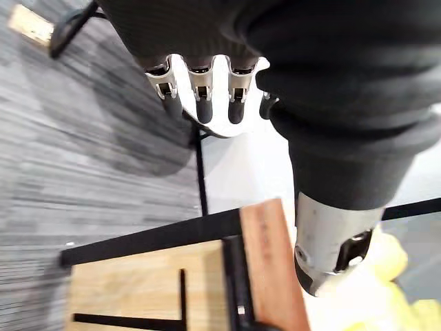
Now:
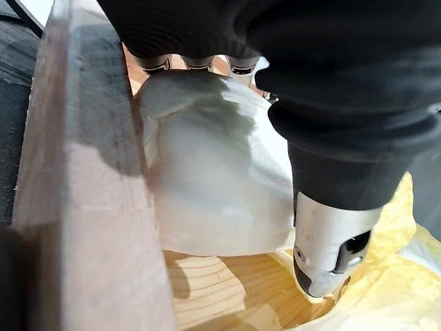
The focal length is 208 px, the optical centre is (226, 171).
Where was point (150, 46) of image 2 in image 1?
on the gripper
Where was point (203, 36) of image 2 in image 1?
on the gripper
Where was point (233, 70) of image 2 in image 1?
on the gripper
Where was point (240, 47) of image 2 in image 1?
on the gripper
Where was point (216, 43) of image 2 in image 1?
on the gripper
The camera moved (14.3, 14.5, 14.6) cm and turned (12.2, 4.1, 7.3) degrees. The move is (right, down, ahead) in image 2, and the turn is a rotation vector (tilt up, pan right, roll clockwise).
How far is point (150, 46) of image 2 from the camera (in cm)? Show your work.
Match in image 1: it moves with the camera, so can't triangulate
Estimated depth: about 8.4 cm
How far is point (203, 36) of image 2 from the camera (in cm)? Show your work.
Match in image 1: it moves with the camera, so can't triangulate
Estimated depth: about 7.5 cm
